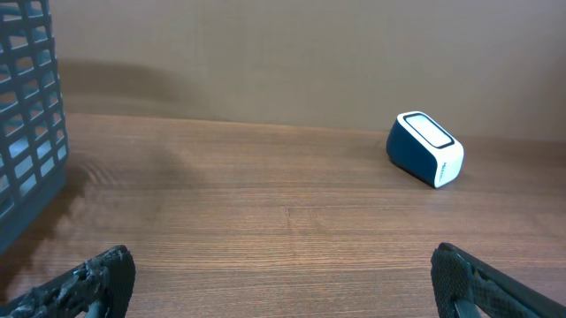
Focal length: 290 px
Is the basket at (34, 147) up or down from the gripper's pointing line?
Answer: Down
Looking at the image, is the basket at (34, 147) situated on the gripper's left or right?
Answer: Left
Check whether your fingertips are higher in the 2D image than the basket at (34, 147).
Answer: No
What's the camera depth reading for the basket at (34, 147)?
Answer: 11.8 inches
